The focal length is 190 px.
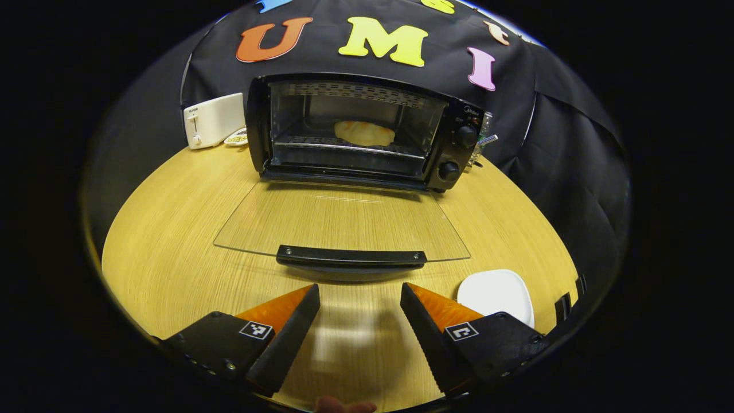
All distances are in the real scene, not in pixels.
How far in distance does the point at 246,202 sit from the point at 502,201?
1.530ft

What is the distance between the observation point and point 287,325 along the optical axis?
7.5 centimetres

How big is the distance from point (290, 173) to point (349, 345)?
0.789 ft

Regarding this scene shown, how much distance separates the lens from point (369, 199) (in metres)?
0.256

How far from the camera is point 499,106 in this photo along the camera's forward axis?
517 mm

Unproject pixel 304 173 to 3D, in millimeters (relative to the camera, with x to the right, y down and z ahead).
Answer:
(-86, -60, 241)

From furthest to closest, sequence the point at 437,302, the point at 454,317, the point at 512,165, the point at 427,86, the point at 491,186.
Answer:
1. the point at 512,165
2. the point at 427,86
3. the point at 491,186
4. the point at 437,302
5. the point at 454,317

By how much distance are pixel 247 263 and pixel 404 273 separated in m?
0.160

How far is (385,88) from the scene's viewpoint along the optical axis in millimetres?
171

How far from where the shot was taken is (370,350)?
0.352ft

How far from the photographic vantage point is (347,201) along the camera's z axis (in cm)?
24.6

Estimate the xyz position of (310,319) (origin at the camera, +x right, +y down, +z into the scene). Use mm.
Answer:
(-40, 89, 108)

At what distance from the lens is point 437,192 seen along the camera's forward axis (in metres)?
0.294

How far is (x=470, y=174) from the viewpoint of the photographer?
0.380m

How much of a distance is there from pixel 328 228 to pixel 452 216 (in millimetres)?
176

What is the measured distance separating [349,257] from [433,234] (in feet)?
0.402

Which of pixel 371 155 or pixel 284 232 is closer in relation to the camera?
pixel 284 232

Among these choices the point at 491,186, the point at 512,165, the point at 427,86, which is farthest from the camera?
the point at 512,165

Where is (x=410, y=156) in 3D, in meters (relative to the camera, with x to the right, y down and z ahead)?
(0.065, -0.090, 0.247)

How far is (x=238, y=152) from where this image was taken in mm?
325

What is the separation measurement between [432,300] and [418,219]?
0.144 m

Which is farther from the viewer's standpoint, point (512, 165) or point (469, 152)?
point (512, 165)

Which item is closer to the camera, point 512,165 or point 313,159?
point 313,159
